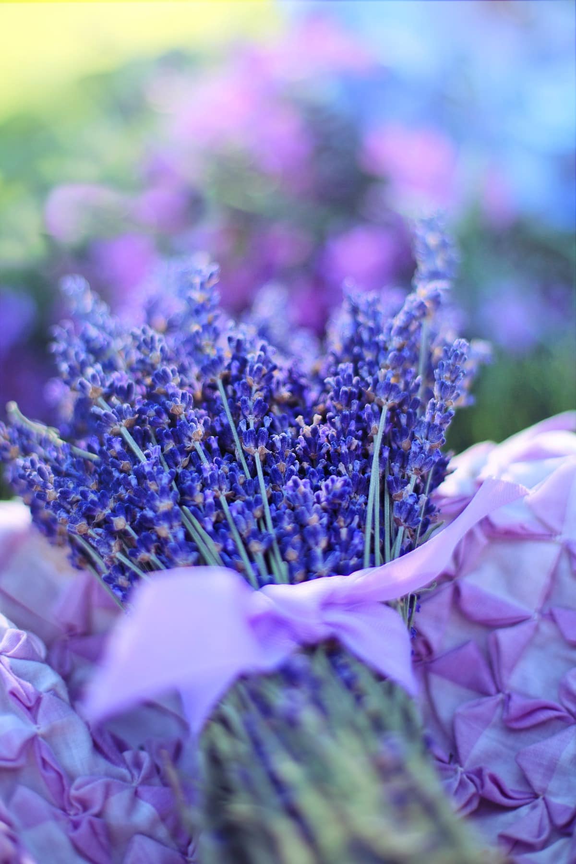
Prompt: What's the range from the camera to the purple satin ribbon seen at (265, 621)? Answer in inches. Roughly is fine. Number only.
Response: 15

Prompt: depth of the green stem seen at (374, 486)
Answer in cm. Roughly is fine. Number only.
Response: 42

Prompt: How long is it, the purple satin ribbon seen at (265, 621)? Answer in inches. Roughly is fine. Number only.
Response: 6

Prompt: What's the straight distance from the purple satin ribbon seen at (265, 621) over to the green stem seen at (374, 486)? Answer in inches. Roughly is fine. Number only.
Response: 3

